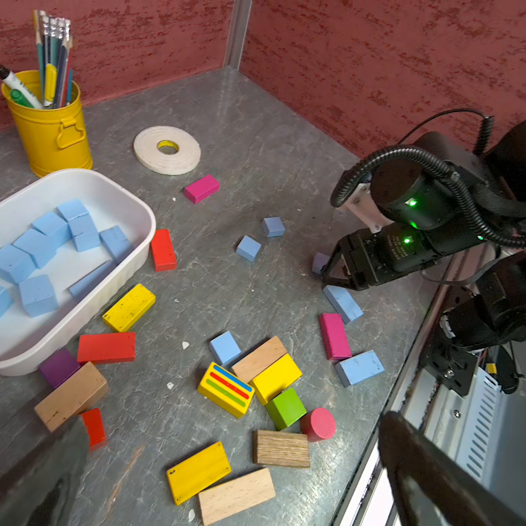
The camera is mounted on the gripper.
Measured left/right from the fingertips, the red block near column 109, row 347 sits one hundred forty-one millimetres to the left.
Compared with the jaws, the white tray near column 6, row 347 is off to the left.
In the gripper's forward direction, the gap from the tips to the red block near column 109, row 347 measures one hundred ninety-six millimetres.
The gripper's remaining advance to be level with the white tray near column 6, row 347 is one hundred eighty-seven millimetres.
